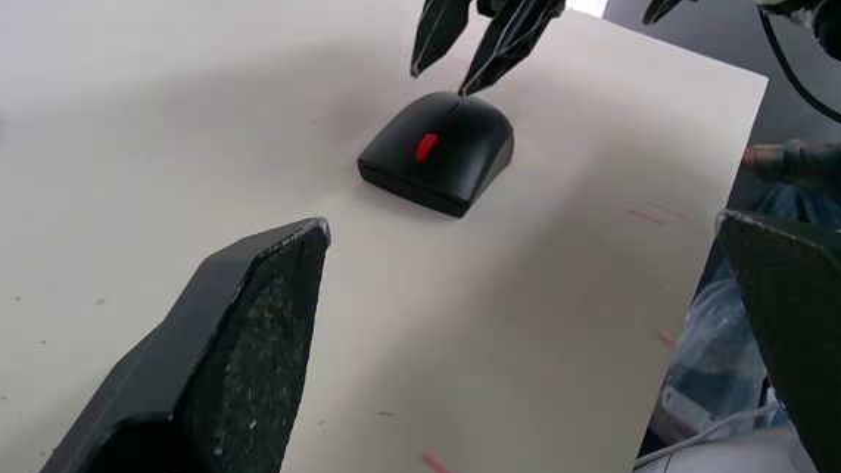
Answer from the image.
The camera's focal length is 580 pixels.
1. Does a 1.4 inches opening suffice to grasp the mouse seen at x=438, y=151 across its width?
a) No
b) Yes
a) No
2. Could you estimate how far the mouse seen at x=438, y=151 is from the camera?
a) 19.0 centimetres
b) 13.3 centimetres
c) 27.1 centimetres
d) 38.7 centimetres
c) 27.1 centimetres
